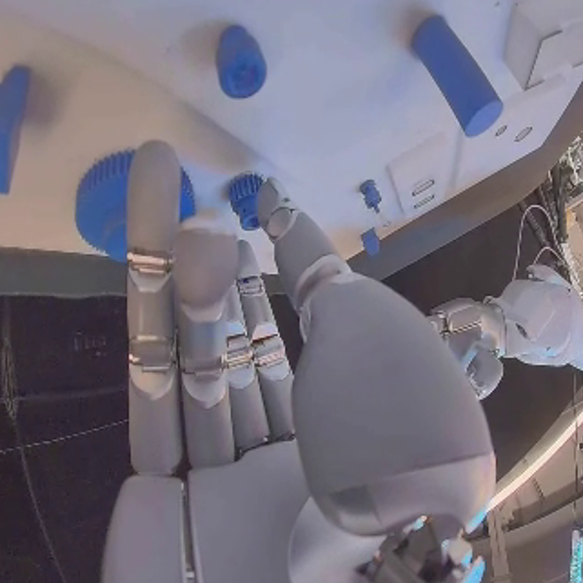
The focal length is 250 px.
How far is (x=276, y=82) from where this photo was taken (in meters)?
0.075

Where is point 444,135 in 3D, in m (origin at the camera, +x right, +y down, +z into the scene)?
(0.111, -0.094, 0.144)

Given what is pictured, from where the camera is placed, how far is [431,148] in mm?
152

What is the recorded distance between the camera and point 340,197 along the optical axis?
0.632ft

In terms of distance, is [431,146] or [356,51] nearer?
[356,51]

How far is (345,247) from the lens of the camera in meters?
0.312

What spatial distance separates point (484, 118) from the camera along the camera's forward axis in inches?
2.29

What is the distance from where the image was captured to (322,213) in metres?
0.207

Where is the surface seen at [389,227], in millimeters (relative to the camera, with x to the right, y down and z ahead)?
(130, -69, 306)

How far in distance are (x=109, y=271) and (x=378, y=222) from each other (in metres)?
0.275

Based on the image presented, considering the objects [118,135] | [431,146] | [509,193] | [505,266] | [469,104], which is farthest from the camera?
[505,266]

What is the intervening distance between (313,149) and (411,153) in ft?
0.302

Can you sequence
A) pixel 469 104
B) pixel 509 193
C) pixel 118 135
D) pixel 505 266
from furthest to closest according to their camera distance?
pixel 505 266 > pixel 509 193 > pixel 118 135 > pixel 469 104

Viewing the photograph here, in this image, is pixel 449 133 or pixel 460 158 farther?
pixel 460 158

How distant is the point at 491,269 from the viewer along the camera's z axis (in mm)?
597

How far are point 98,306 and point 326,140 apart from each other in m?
0.712

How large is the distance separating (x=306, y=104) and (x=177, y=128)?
54 millimetres

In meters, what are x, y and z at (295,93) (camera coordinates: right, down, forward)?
(0.000, -0.060, 0.082)

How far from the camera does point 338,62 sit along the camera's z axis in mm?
73

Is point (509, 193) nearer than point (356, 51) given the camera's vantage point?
No

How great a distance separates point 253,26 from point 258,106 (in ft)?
0.090

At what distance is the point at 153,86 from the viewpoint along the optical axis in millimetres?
69

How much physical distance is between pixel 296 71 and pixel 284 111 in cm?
1.6
